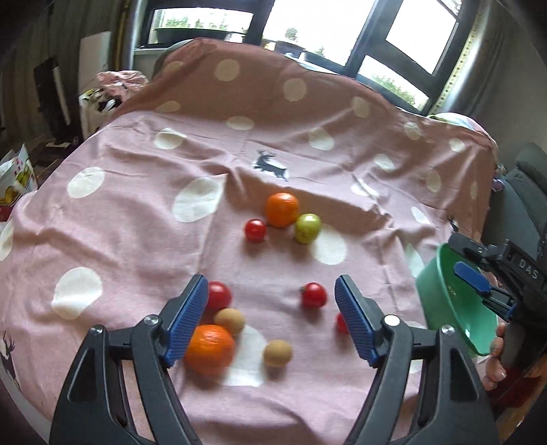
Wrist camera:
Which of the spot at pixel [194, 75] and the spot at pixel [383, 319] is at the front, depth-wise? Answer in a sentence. The spot at pixel [383, 319] is nearer.
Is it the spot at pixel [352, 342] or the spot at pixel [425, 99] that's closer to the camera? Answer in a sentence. The spot at pixel [352, 342] is closest.
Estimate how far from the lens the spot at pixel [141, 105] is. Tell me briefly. 0.392m from the camera.
